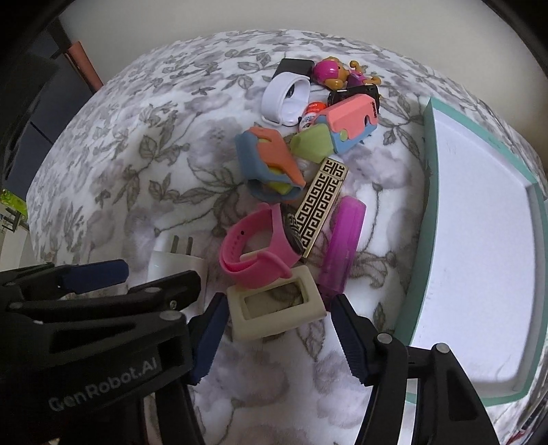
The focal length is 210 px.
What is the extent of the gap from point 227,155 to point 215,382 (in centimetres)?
19.1

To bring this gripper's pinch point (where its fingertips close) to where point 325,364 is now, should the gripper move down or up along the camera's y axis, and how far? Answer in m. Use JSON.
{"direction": "down", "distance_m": 0.046}

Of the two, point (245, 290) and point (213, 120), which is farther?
point (213, 120)

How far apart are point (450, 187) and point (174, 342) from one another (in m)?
0.235

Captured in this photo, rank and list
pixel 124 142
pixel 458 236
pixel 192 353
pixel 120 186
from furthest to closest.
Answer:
pixel 124 142 > pixel 120 186 > pixel 458 236 > pixel 192 353

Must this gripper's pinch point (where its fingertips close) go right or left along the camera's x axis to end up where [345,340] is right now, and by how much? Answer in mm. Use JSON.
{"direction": "right", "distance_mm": 29}

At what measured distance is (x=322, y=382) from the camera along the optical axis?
118 millimetres

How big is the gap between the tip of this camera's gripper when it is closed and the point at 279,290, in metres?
0.008

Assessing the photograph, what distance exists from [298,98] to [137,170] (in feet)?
0.641

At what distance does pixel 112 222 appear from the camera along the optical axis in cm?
17.5

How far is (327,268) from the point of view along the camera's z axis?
0.133m

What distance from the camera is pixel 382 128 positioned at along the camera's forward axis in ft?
0.581

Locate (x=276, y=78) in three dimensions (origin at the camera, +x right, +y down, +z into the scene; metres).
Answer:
(-0.001, -0.148, 0.150)

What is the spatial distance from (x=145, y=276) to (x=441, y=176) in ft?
0.939

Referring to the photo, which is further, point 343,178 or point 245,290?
point 343,178

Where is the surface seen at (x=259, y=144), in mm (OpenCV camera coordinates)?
(-13, -71, 143)

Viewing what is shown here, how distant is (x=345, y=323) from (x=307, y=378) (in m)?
0.064

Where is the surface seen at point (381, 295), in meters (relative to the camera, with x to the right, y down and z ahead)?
(0.072, 0.038, 0.132)

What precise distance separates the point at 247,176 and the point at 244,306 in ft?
0.267

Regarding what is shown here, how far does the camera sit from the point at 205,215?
0.164 metres

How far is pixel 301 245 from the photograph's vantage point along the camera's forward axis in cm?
10.3

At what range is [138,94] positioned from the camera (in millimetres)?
266

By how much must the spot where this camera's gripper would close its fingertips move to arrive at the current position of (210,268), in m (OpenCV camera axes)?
(-0.051, -0.016, 0.021)

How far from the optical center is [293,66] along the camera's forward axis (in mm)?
185

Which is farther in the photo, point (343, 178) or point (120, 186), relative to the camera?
point (120, 186)

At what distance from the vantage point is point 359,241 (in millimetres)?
146

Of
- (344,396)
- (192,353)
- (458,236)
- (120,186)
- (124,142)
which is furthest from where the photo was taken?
(124,142)
